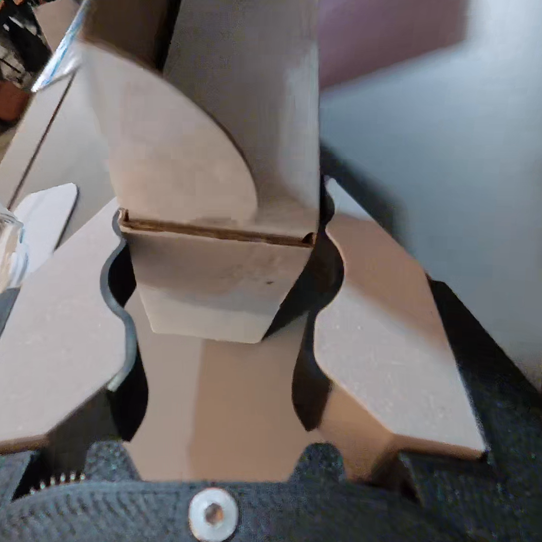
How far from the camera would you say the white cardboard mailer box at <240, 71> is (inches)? 4.7
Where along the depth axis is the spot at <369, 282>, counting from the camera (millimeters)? 97
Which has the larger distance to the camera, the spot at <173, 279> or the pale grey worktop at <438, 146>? pale grey worktop at <438, 146>
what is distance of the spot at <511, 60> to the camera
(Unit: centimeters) 18.2
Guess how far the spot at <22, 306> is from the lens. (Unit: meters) 0.081
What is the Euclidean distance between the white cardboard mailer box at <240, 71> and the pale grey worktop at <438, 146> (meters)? 0.105
